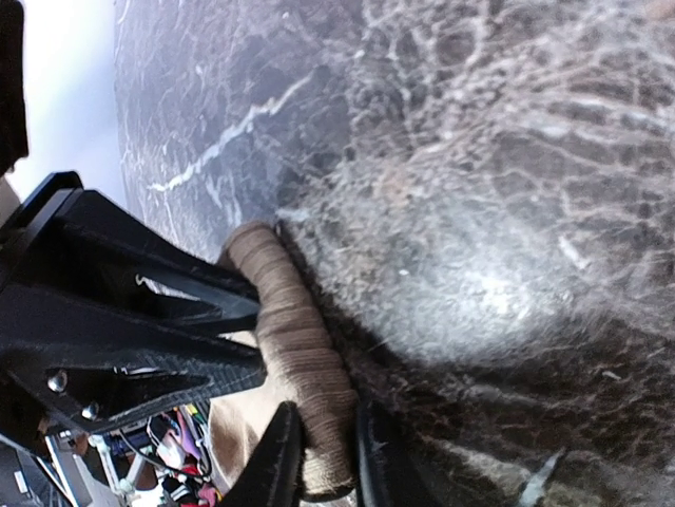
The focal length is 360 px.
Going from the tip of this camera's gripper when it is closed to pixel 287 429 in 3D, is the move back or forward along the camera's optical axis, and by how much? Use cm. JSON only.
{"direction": "back", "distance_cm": 1.8}

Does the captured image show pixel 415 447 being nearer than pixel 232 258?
Yes

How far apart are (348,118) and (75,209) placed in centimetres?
9.3

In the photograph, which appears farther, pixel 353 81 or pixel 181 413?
pixel 181 413

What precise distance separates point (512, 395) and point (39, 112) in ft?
2.233

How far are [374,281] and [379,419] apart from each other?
33 millimetres

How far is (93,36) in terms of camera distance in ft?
1.404

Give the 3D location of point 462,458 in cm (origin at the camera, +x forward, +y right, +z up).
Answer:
(6.9, 3.1, -4.6)

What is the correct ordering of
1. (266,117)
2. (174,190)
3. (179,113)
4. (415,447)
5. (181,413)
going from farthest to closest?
1. (181,413)
2. (174,190)
3. (179,113)
4. (266,117)
5. (415,447)

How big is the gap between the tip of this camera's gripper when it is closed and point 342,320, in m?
0.034

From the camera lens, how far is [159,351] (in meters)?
0.085

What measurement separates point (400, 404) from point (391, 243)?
0.132ft

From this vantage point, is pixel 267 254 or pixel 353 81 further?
pixel 267 254

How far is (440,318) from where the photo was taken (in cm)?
6.7

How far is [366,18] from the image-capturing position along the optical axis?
0.203ft

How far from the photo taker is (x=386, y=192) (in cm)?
7.1

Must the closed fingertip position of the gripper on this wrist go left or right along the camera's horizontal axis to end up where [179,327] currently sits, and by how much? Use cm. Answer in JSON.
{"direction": "left", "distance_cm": 4.0}

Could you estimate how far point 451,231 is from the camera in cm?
6.0

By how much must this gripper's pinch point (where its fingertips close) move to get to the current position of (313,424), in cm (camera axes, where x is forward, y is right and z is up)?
(-1.0, -0.4, 0.9)

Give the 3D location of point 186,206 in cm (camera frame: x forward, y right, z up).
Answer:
(19.8, -8.1, 2.7)

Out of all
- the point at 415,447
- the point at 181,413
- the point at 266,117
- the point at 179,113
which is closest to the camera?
the point at 415,447

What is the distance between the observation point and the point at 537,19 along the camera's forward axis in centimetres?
3.7

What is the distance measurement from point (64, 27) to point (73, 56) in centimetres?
5.4

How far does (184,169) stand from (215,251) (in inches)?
2.15

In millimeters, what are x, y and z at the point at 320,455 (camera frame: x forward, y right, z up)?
(75, -2, -47)

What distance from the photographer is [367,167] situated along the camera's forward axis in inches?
2.90

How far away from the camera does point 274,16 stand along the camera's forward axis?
86 millimetres
